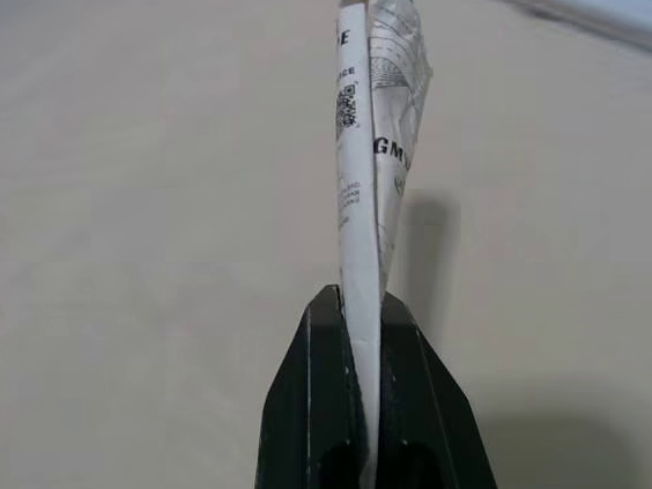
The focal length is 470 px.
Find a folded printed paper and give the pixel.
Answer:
(373, 141)

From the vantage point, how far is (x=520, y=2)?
23.5cm

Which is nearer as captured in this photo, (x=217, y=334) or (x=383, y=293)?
(x=383, y=293)

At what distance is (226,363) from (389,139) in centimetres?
9.7

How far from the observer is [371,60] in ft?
0.372

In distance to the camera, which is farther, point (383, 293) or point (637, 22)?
point (637, 22)

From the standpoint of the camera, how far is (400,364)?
71 millimetres

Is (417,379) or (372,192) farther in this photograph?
(372,192)

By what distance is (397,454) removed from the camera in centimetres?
6.4

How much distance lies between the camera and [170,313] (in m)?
0.181

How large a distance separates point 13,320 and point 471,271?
8.00 inches

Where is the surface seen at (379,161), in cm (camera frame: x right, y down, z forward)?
(1.1, -1.8, 10.0)

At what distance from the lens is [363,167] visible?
9.9 centimetres

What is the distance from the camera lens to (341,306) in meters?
0.085

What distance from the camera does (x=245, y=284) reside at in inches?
6.98

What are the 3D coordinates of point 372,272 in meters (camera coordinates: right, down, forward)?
(0.008, 0.005, 0.083)

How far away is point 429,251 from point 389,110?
0.068 meters
